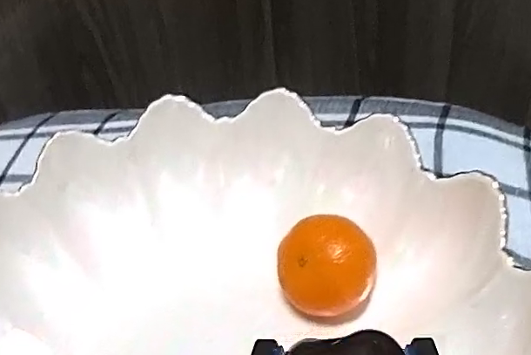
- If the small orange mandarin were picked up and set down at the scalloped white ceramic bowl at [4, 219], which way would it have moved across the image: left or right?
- left
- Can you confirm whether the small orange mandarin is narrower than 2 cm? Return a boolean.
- false
